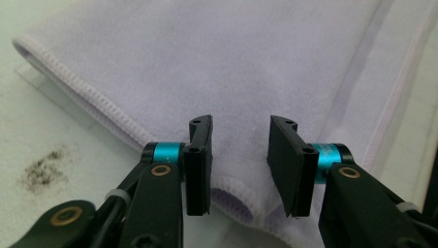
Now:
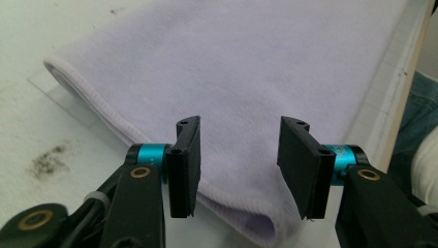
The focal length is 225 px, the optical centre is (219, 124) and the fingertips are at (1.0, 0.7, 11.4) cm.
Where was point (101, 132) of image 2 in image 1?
[102, 133]
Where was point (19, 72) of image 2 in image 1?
[5, 62]
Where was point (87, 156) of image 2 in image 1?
[88, 164]
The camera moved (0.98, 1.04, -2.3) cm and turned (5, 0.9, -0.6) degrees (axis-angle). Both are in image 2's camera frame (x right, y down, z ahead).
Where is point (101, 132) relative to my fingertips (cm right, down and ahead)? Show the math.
Match in image 1: (102, 133)
Lens distortion: small
With the camera's turn undone = (102, 133) rotated by (-5, -0.9, 0.6) degrees = (96, 152)
Disparity in y = 152 - 132 = 20 px
Pixels from centre = 152 - 124 = 28 px
Depth = (focal length × move down - pixels from centre × move ahead) / disparity = (225 × 1.04 - 28 × (-2.3)) / 20 = (234 - (-64.4)) / 20 = 298.4 / 20 = 14.9 cm
Right of the camera = (x - centre x) × depth / focal length = (101 - 219) × 14.9 / 225 = -7.8 cm
Down from the camera = (y - centre y) × depth / focal length = (132 - 124) × 14.9 / 225 = 0.5 cm
Offset = (right, down, depth) - fingertips = (-7.8, 0.5, 14.9) - (1.0, 0.7, 11.4) = (-8.8, -0.2, 3.5) cm
Between the fingers? no
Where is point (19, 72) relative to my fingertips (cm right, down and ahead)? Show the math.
Match in image 1: (5, 62)
Lens distortion: small
With the camera's turn undone = (5, 62) rotated by (-5, -0.9, 0.6) degrees = (3, 80)
Disparity in x = 3 - 19 = -16 px
Pixels from centre = 3 - 219 = -216 px
Depth = (focal length × move right - pixels from centre × move ahead) / disparity = (225 × 0.98 - (-216) × (-2.3)) / (-16) = (220.5 - 496.8) / (-16) = -276.3 / (-16) = 17.3 cm
Right of the camera ≈ -15.6 cm
Down from the camera ≈ -4.0 cm
Offset = (right, down, depth) - fingertips = (-15.6, -4.0, 17.3) - (1.0, 0.7, 11.4) = (-16.6, -4.7, 5.9) cm
Between the fingers? no
